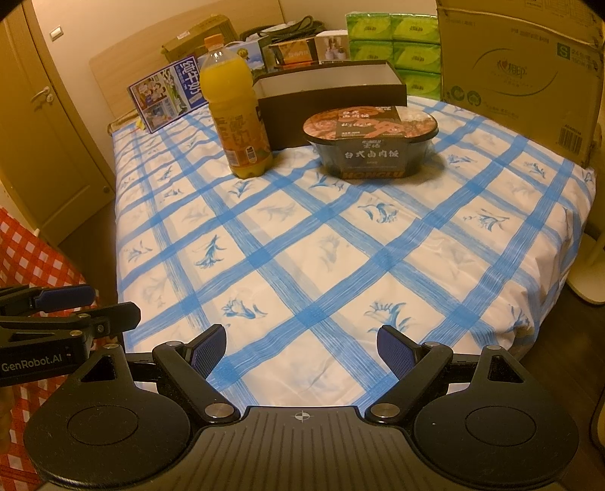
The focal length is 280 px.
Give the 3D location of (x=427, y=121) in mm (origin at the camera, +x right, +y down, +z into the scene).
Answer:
(195, -219, 371)

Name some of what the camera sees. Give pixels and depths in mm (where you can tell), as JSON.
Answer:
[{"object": "red-and-white checked cloth", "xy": [34, 257]}, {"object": "wooden headboard", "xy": [151, 53], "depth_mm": 1201}, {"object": "cupboard door", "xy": [42, 125]}]

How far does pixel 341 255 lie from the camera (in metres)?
0.35

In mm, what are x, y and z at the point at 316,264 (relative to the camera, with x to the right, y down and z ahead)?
(18, 4, 347)

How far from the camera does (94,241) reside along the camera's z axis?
1418 millimetres

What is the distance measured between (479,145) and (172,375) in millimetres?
598

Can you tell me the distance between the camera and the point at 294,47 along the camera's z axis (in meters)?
0.77

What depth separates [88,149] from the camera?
137.5cm

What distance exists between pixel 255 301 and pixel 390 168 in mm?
281

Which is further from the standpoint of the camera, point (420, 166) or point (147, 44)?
point (147, 44)

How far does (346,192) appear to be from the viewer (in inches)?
16.50

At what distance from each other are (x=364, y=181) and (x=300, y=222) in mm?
128

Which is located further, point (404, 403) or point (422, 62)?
point (422, 62)

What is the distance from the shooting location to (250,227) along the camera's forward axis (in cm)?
41.6

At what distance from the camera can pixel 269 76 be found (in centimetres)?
63.2

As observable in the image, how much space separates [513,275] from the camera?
26.7cm

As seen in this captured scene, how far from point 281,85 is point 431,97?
404 mm

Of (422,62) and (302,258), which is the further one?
(422,62)
